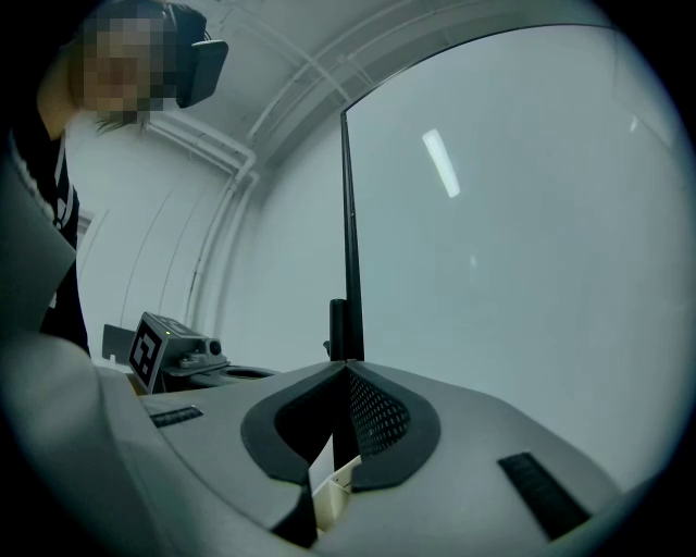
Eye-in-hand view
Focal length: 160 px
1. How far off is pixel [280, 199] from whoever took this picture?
130.1 cm
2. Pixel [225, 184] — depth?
125.2 cm
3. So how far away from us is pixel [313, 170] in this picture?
106.0 cm
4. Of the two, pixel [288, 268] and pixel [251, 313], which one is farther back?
pixel [251, 313]
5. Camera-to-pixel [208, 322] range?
93.9 cm
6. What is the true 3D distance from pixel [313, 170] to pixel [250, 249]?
89.6 cm
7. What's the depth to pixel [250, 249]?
137.7 cm
